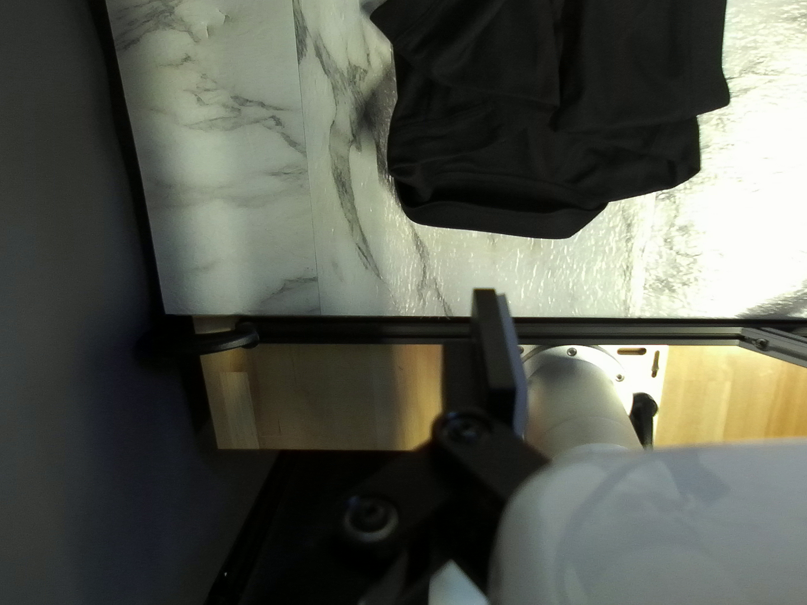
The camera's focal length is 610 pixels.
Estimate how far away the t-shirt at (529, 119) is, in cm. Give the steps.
Actual span ≈ 24.8 cm
Edges: (392, 119), (696, 119)
Span in the image = 696 − 392 = 304 px
Distance = focal length × actual span ÷ span in the image = 610 × 24.8 ÷ 304 = 49.8 cm
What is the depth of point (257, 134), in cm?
53.5
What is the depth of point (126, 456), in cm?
57.6
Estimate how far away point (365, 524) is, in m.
0.090
